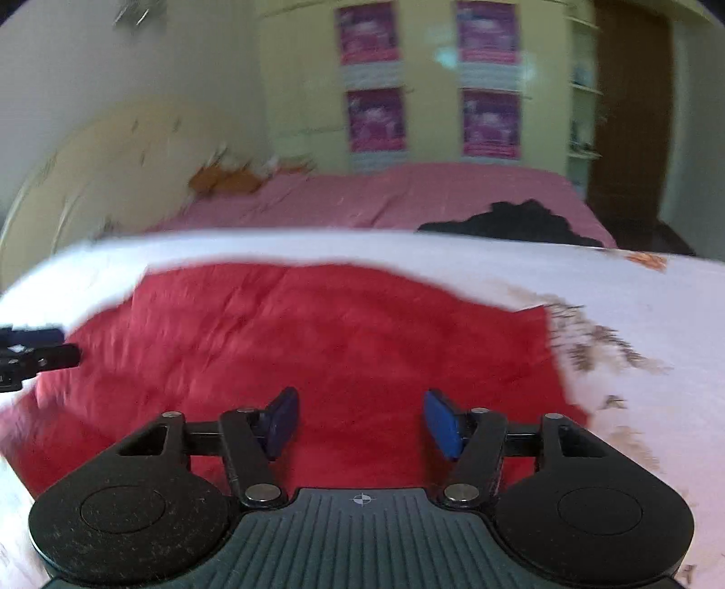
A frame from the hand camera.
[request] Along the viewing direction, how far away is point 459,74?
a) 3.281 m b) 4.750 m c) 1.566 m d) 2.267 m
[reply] c)
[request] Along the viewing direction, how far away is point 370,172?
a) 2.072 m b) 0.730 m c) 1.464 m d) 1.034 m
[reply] a)
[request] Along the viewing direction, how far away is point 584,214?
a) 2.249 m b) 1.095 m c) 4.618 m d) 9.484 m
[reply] b)
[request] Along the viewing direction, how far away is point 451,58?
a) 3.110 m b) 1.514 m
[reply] b)
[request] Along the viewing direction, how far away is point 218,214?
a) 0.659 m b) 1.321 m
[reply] b)
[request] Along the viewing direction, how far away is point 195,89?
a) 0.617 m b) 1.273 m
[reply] b)
